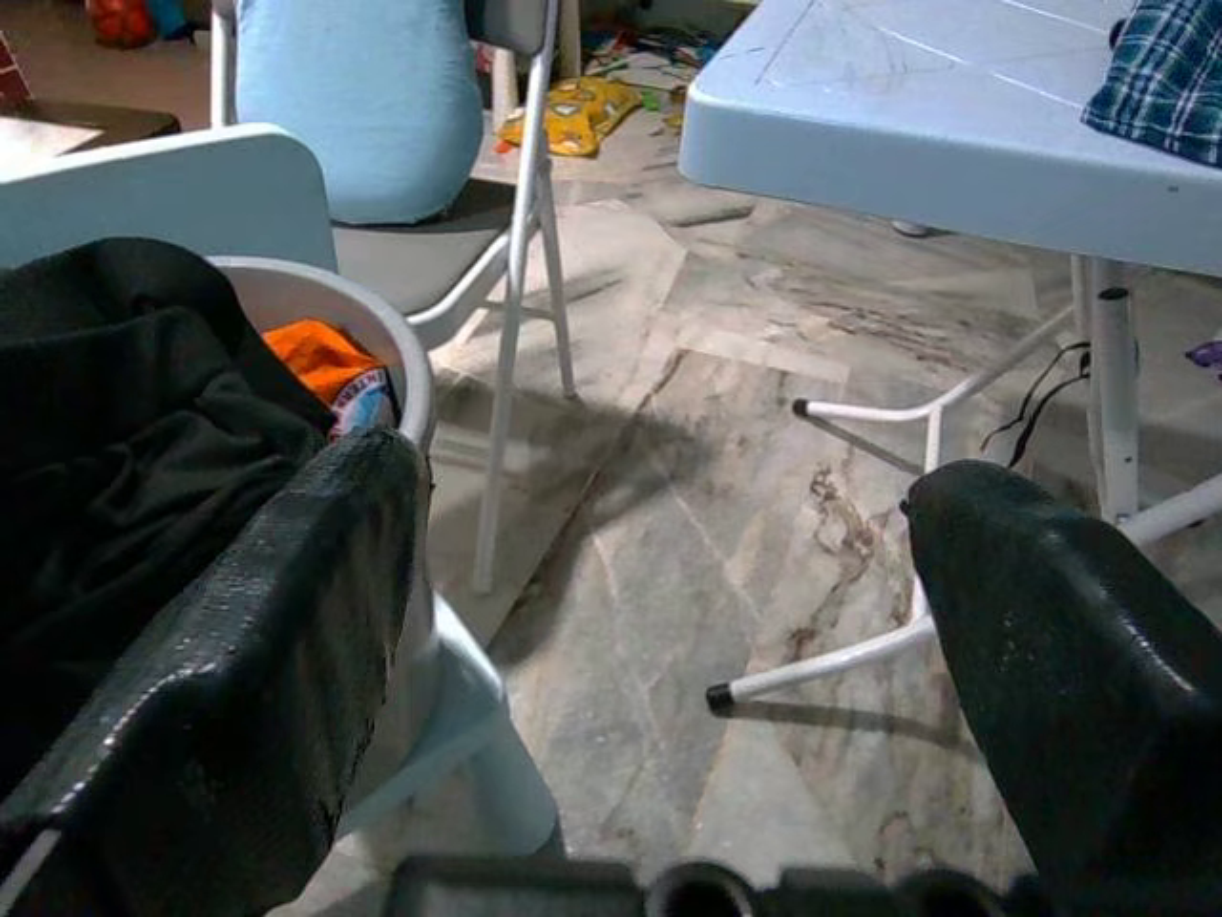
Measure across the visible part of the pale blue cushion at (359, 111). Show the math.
Actual span ≈ 28.5 cm
Edge pixels: (237, 111), (480, 111)
Span in pixels = 480 - 237 = 243 px
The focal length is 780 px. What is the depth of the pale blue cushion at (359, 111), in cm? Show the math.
Distance = focal length × actual span / span in pixels = 780 × 28.5 / 243 = 91.5 cm
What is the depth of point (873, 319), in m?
1.448
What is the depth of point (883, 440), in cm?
123.0
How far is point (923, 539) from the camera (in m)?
0.101
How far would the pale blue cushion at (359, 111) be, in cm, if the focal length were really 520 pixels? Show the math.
Distance = focal length × actual span / span in pixels = 520 × 28.5 / 243 = 61.0 cm
